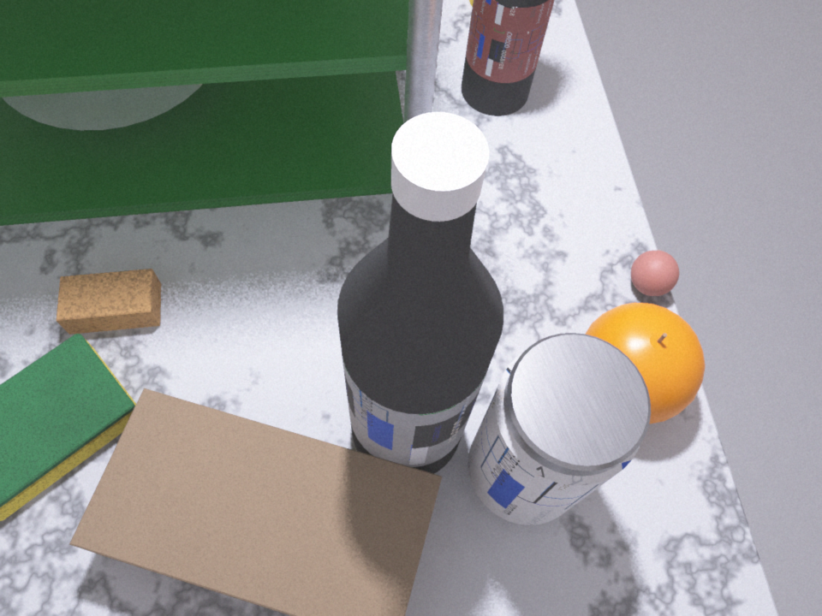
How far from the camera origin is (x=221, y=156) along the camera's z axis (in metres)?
0.567

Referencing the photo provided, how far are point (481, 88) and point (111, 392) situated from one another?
0.369 m

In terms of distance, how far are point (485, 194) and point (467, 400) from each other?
267 millimetres

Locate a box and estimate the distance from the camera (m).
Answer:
[109,301], 0.495 m

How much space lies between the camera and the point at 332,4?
457 mm

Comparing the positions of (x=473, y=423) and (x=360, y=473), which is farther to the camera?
(x=473, y=423)

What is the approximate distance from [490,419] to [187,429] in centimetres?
18.6

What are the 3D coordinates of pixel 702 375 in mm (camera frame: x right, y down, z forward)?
(187, 43, 456)

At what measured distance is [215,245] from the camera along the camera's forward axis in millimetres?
546

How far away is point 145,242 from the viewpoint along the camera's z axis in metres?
0.545

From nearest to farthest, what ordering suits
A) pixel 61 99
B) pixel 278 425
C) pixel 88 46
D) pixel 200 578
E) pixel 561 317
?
pixel 200 578 → pixel 88 46 → pixel 278 425 → pixel 561 317 → pixel 61 99

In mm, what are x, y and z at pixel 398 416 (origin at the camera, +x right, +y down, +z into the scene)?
(-6, 53, 346)

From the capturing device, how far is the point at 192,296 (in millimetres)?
527

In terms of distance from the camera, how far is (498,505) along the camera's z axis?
440 millimetres

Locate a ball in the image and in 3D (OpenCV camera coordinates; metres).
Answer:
(654, 273), at (0.176, -0.025, 0.515)

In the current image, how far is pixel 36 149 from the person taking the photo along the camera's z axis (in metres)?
0.563

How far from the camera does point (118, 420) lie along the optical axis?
46.3cm

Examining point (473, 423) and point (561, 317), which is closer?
point (473, 423)

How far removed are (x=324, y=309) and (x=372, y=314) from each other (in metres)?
0.240
